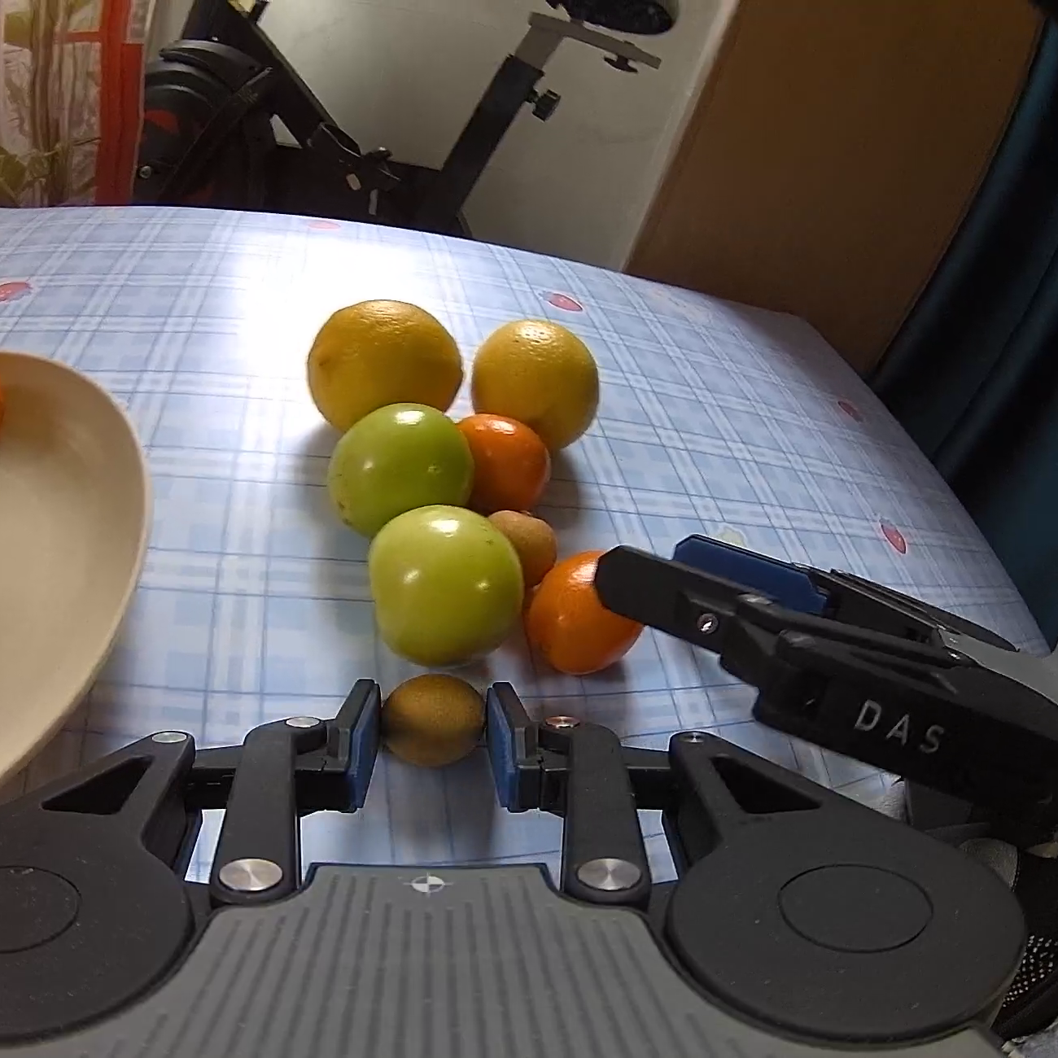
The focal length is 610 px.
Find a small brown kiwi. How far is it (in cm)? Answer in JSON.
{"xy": [432, 719], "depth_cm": 14.4}
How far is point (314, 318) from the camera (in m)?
0.296
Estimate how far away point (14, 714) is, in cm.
13.3
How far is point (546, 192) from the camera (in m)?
1.098
